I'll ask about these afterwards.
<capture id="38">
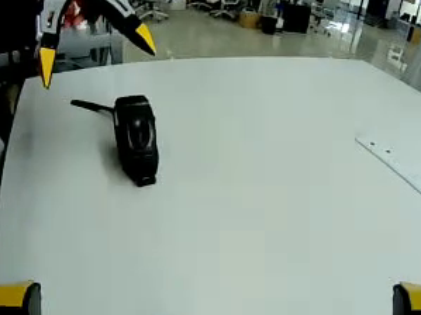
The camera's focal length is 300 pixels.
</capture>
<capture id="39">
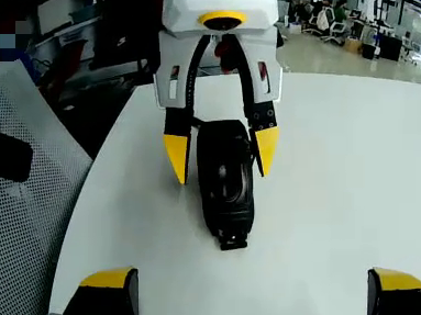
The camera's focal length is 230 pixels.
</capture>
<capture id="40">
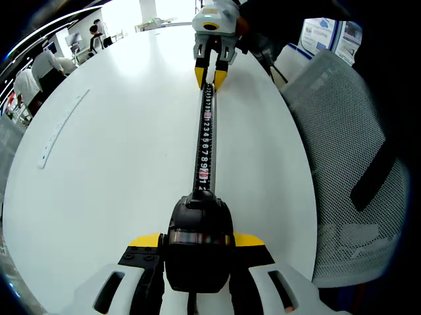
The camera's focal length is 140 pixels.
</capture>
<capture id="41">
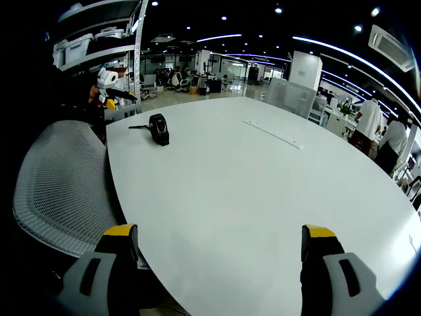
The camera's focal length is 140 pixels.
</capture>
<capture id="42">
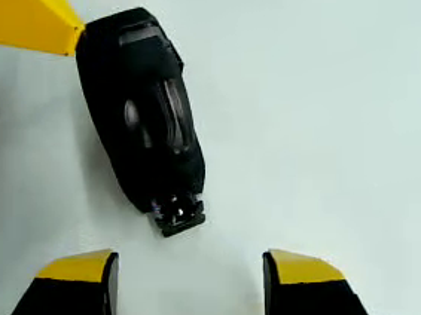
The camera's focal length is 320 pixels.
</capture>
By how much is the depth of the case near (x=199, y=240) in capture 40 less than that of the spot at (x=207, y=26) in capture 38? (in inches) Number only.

168.2

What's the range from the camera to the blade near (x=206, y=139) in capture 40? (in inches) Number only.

7.9

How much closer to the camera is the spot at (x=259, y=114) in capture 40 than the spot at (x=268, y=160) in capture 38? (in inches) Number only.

7.5

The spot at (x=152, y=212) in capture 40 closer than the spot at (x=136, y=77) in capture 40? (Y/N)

Y

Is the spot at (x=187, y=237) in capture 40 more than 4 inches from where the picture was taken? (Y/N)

N

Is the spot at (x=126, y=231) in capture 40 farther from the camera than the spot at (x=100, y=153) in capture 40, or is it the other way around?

spot at (x=100, y=153) in capture 40

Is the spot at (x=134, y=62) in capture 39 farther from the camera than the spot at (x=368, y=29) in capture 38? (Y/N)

N

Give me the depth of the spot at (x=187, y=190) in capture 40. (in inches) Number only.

6.8

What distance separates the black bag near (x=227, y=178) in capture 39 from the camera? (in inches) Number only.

6.8

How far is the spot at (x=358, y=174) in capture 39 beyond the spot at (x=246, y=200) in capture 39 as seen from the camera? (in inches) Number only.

2.6

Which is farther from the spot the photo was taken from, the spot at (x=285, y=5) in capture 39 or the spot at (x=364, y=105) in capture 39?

spot at (x=285, y=5) in capture 39

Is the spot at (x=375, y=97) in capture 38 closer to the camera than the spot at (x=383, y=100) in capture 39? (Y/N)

N

